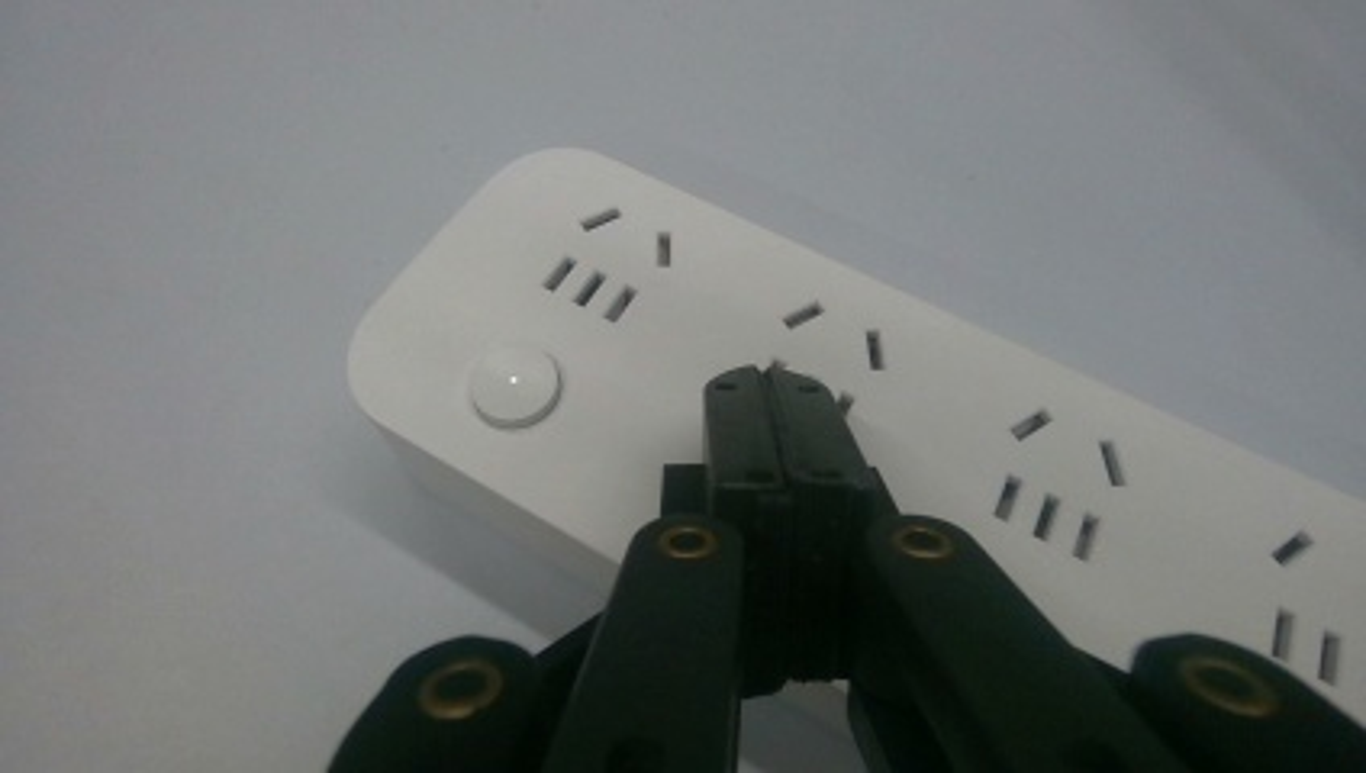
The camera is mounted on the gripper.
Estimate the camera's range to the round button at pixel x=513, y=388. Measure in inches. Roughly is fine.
4 inches
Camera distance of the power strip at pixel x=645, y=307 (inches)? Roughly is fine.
5 inches
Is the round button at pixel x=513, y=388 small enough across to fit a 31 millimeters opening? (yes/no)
yes
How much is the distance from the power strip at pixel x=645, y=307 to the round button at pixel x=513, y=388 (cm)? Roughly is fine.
3 centimeters
